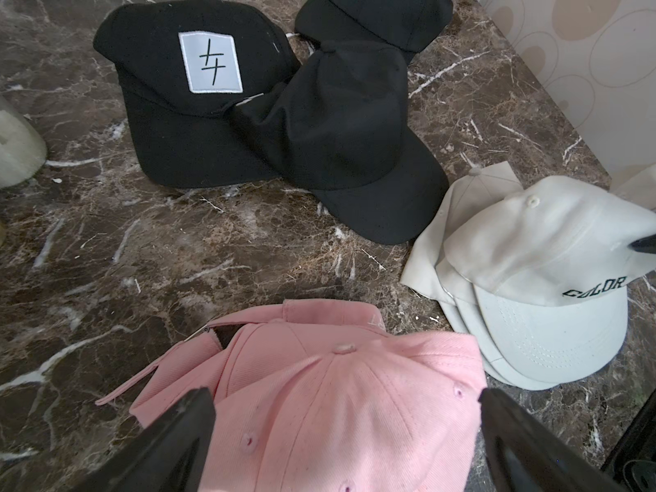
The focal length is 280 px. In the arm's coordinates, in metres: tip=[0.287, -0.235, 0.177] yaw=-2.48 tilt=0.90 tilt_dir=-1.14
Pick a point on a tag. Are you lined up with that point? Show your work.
Tag: pixel (206, 48)
Going straight down, the gripper lands at: (316, 390)
Gap right in the image ≈ -0.107 m
Gap up in the image ≈ 0.274 m
Image right, in the arm's axes = (cos(yaw), sin(yaw)) = (cos(-2.48), sin(-2.48)) = (-0.789, -0.614)
Image up, in the arm's axes = (-sin(yaw), cos(yaw)) = (0.614, -0.789)
Move = gap right × image right + gap up × image up = -0.107 × (-0.789, -0.614) + 0.274 × (0.614, -0.789) = (0.253, -0.150) m
Target = tip + move = (0.287, -0.235) + (0.253, -0.150) = (0.540, -0.385) m
Distance to move = √(0.253² + (-0.150)²) = 0.294 m
Lined up (within 0.02 m)? 0.294 ≥ 0.02, so no
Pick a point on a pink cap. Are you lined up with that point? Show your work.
Pink cap: pixel (349, 407)
Going straight down, the gripper lands at: (316, 390)
Gap right in the image ≈ 0.014 m
Gap up in the image ≈ -0.007 m
Image right, in the arm's axes = (cos(yaw), sin(yaw)) = (cos(-2.48), sin(-2.48)) = (-0.789, -0.614)
Image up, in the arm's axes = (-sin(yaw), cos(yaw)) = (0.614, -0.789)
Move = gap right × image right + gap up × image up = 0.014 × (-0.789, -0.614) + (-0.007) × (0.614, -0.789) = (-0.015, -0.003) m
Target = tip + move = (0.287, -0.235) + (-0.015, -0.003) = (0.272, -0.238) m
Distance to move = √((-0.015)² + (-0.003)²) = 0.015 m
Lined up (within 0.02 m)? 0.015 < 0.02, so yes
